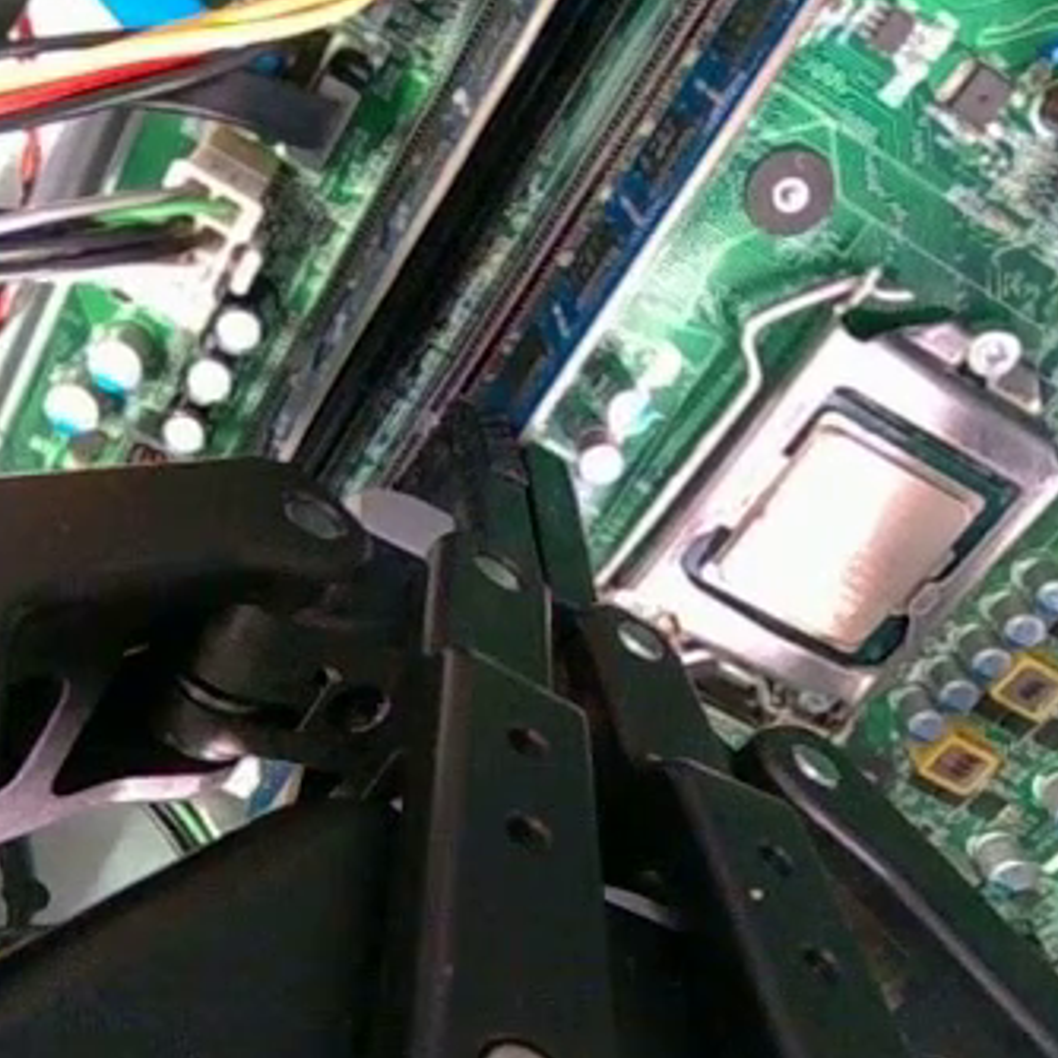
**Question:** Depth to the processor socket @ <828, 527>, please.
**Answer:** 7.4 inches

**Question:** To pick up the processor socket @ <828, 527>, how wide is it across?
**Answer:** 2.3 inches

